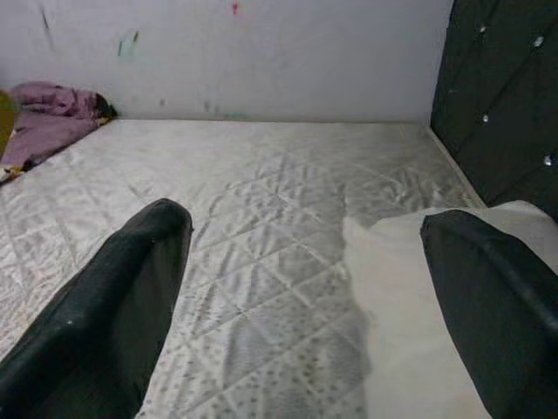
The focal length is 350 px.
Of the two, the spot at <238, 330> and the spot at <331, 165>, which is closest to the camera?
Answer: The spot at <238, 330>.
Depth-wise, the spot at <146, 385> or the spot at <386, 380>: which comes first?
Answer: The spot at <146, 385>.
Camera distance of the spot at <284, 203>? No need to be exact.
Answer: ~87cm.
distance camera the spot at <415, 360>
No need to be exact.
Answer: ~38cm.
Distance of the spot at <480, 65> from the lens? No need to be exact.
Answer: ~88cm.
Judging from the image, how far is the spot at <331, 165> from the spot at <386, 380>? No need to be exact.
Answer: ~72cm.
